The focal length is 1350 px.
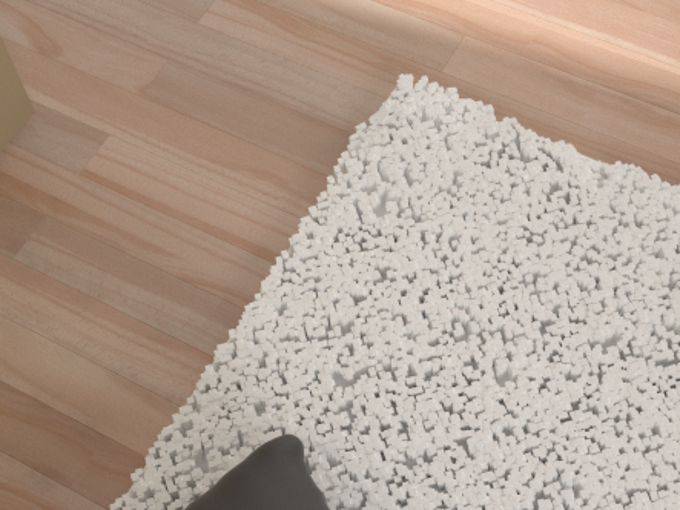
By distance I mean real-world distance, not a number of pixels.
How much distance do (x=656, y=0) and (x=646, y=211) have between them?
44cm

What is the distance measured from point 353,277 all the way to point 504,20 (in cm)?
55

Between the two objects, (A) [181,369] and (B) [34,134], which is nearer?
(A) [181,369]

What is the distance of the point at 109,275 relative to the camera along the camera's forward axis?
2.01 meters

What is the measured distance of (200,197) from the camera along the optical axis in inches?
81.5

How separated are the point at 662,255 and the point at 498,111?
1.19 ft

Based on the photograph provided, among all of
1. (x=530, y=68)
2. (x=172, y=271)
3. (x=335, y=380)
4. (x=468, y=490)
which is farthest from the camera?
(x=530, y=68)

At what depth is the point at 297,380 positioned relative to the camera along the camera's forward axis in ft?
6.09

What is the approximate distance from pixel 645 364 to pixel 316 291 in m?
0.47

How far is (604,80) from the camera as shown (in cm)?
212

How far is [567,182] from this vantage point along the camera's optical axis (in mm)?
1989

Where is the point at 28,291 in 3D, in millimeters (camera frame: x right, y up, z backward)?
(-461, -53, -2009)

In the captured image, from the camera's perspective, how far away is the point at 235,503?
162 centimetres

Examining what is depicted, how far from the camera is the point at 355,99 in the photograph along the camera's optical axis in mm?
2141

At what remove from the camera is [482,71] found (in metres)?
2.15

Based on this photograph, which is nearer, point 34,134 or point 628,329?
point 628,329

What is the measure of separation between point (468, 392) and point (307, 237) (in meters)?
0.35

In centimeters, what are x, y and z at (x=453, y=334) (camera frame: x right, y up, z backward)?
(16, -11, -188)

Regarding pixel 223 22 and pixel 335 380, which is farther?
pixel 223 22

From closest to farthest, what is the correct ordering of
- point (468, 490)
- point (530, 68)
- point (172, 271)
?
point (468, 490) → point (172, 271) → point (530, 68)

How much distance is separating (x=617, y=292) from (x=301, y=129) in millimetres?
564

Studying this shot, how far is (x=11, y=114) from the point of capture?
2132mm

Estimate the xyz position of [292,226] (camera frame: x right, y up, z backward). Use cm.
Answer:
(-7, 4, -203)
